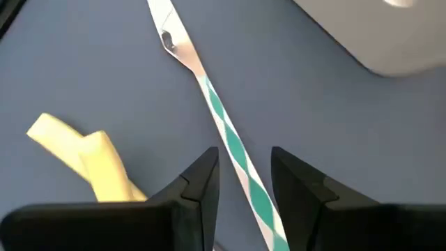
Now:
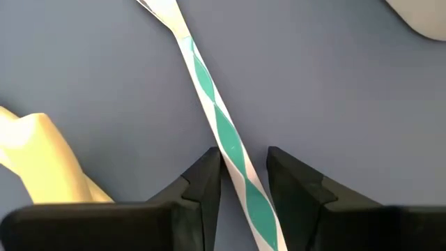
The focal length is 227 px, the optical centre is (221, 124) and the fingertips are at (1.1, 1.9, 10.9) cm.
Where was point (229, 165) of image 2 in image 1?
[236, 168]
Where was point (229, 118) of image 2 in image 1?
[235, 131]
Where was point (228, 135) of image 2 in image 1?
[235, 143]
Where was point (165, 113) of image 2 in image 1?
[188, 130]
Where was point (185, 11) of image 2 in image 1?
[201, 57]
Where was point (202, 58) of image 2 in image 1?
[213, 90]
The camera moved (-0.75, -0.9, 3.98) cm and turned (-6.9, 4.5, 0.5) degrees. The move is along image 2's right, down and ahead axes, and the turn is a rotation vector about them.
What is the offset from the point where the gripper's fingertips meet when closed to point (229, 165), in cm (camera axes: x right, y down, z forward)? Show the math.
Match in image 1: (236, 168)
Lens distortion: small
Corrected for the turn = (236, 168) rotated by (6.9, -4.5, -0.5) degrees = (218, 140)
Disparity in y = 140 - 165 = -25 px
Pixels from centre = 140 - 124 = 16 px
Depth = (focal length × move down - pixels from centre × move ahead) / disparity = (227 × (-0.9) - 16 × 3.98) / (-25) = (-204.3 - 63.68) / (-25) = -267.98 / (-25) = 10.7 cm
Right of the camera = (x - centre x) × depth / focal length = (229 - 221) × 10.7 / 227 = 0.4 cm
Down from the camera = (y - centre y) × depth / focal length = (165 - 124) × 10.7 / 227 = 1.9 cm
From the fingertips = (right, down, depth) - fingertips = (0.4, 1.9, 10.7) - (1.1, 1.9, 10.9) = (-0.7, 0.0, -0.2) cm
Would the fingertips close on that exact spot? yes
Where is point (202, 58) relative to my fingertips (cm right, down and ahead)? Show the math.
Match in image 1: (213, 90)
Lens distortion: small
Corrected for the turn = (213, 90) rotated by (6.9, -4.5, -0.5) degrees = (194, 61)
Disparity in x = 194 - 202 = -8 px, too small to triangulate
Estimated depth ≈ 10.5 cm
Right of the camera = (x - centre x) × depth / focal length = (202 - 221) × 10.5 / 227 = -0.9 cm
Down from the camera = (y - centre y) × depth / focal length = (58 - 124) × 10.5 / 227 = -3.1 cm
From the fingertips = (right, down, depth) - fingertips = (-0.9, -3.1, 10.5) - (1.1, 1.9, 10.9) = (-2.0, -5.0, -0.4) cm
Would the fingertips close on that exact spot? no
